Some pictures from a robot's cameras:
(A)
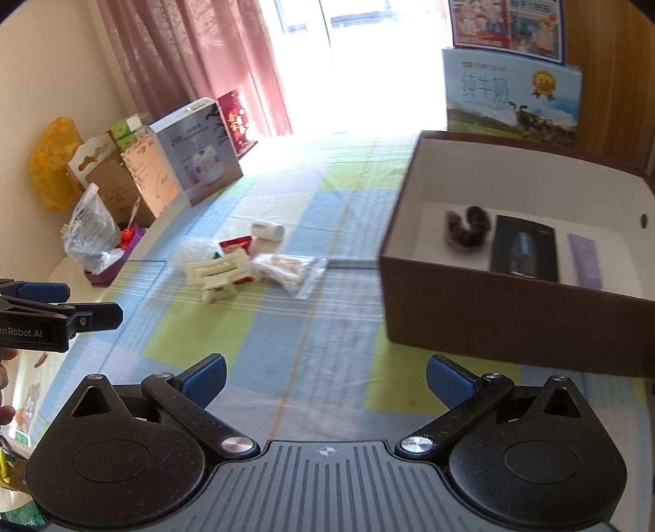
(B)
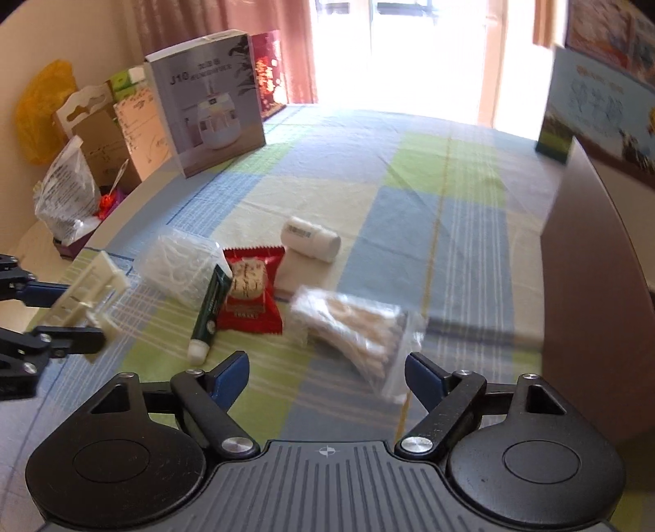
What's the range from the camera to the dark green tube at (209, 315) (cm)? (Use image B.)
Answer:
21.8
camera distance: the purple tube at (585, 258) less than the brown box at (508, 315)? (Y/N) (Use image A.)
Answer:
N
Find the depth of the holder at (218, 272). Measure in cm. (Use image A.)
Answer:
37.4
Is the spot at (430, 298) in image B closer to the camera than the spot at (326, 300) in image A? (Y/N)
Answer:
Y
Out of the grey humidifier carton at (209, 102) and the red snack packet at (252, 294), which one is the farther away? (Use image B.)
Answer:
grey humidifier carton
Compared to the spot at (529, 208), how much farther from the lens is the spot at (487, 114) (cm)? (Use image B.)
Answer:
91.2
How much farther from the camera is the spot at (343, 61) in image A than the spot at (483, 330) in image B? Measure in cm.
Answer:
112.4
